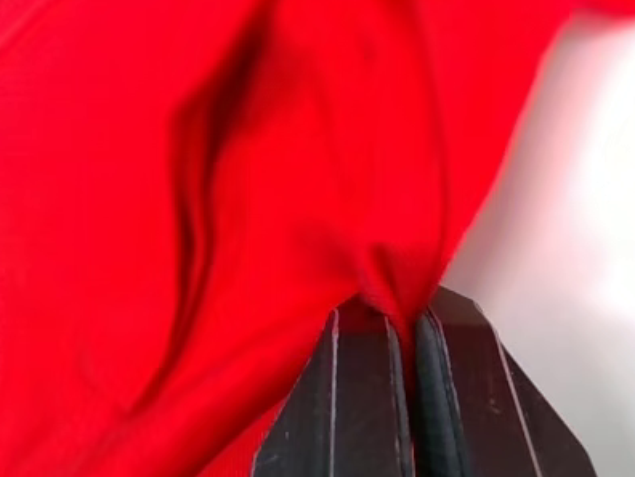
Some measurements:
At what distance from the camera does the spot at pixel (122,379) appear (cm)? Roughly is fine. 13 centimetres
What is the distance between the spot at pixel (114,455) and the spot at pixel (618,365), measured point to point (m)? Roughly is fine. 0.10 metres
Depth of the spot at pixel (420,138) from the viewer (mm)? 87 millimetres
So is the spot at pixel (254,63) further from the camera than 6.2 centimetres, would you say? yes
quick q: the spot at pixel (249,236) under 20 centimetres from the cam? yes
